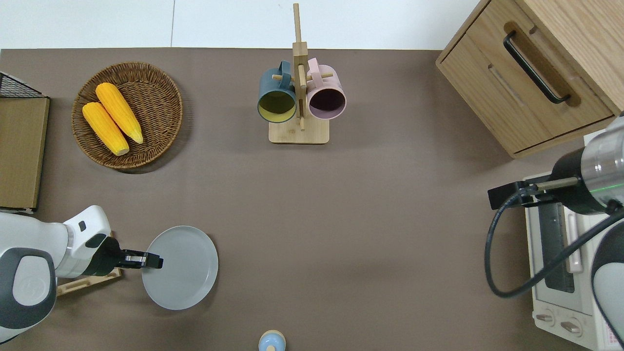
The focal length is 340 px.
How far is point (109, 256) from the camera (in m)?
0.615
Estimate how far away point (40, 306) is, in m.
0.464
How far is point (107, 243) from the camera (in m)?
0.619
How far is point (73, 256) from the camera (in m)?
0.551
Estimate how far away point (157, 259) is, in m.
0.730
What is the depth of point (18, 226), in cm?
49.2
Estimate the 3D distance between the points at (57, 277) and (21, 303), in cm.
11.7
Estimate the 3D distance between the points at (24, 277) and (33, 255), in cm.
3.5
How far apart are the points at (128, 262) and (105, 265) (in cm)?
4.3
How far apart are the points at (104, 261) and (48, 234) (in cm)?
10.6
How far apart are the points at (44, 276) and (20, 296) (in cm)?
3.8
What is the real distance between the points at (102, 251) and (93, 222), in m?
0.066
